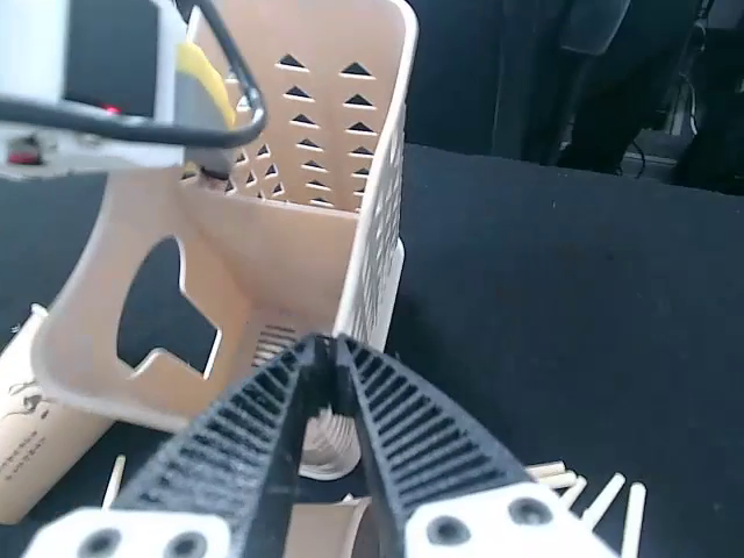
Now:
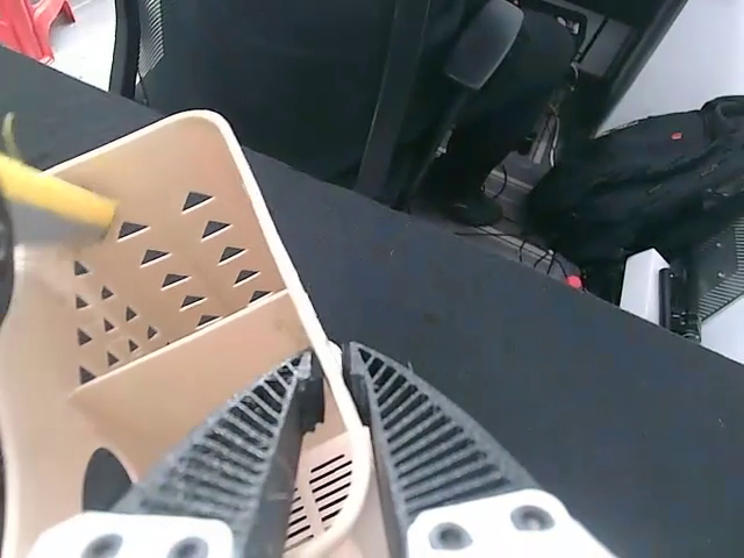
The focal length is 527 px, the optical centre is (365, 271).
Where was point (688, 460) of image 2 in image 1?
out of view
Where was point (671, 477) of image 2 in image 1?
out of view
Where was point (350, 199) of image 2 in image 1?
[516, 174]
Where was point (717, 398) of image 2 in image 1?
out of view
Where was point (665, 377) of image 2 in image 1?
out of view
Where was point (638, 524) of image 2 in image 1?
out of view
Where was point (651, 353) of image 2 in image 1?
out of view
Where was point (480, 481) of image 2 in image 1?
on the gripper
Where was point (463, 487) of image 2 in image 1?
on the gripper
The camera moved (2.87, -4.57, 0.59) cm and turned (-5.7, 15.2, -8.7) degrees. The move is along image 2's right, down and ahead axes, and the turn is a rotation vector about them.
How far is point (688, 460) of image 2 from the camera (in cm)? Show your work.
In image 1: out of view, so can't triangulate
Estimated depth ≈ 31.8 cm
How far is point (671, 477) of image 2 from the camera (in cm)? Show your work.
In image 1: out of view, so can't triangulate
Estimated depth ≈ 31.0 cm
